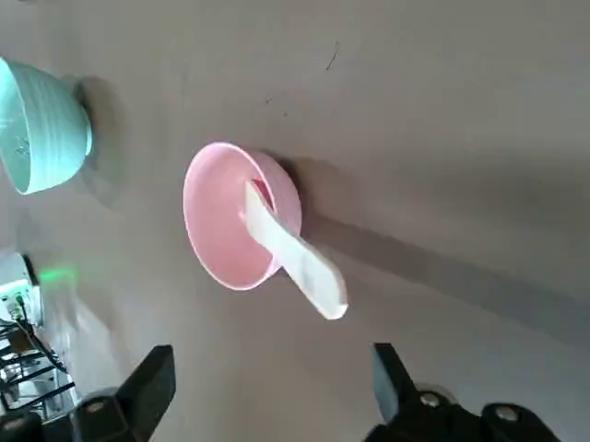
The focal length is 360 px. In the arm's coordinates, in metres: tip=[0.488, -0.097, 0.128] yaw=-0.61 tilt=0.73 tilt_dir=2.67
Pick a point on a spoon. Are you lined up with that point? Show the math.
Spoon: at (316, 275)
Where the gripper would land if lowered vertically: (408, 268)
Offset right in the picture ≈ -0.002 m
Offset up in the picture ≈ 0.024 m
Picture right, in the arm's axes = (cos(yaw), sin(yaw)) = (cos(-0.61), sin(-0.61)) = (0.820, -0.573)
Picture up, in the arm's axes = (-sin(yaw), cos(yaw)) = (0.573, 0.820)
Move = offset right · picture right + offset up · picture up = -0.002 · (0.820, -0.573) + 0.024 · (0.573, 0.820) = (0.012, 0.021) m
Goal = tip + move = (0.488, -0.097) + (0.012, 0.021) = (0.500, -0.076) m
Distance to move = √(0.012² + 0.021²) = 0.024 m
Lined up (within 0.02 m)? 0.024 ≥ 0.02, so no
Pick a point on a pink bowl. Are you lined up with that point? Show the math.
Pink bowl: at (219, 170)
Where the gripper would land if lowered vertically: (408, 268)
Offset right in the picture ≈ -0.164 m
Offset up in the picture ≈ 0.066 m
Picture right, in the arm's axes = (cos(yaw), sin(yaw)) = (cos(-0.61), sin(-0.61)) = (0.820, -0.573)
Picture up, in the arm's axes = (-sin(yaw), cos(yaw)) = (0.573, 0.820)
Move = offset right · picture right + offset up · picture up = -0.164 · (0.820, -0.573) + 0.066 · (0.573, 0.820) = (-0.097, 0.148) m
Goal = tip + move = (0.488, -0.097) + (-0.097, 0.148) = (0.391, 0.051) m
Distance to move = √((-0.097)² + 0.148²) = 0.177 m
Lined up (within 0.02 m)? 0.177 ≥ 0.02, so no
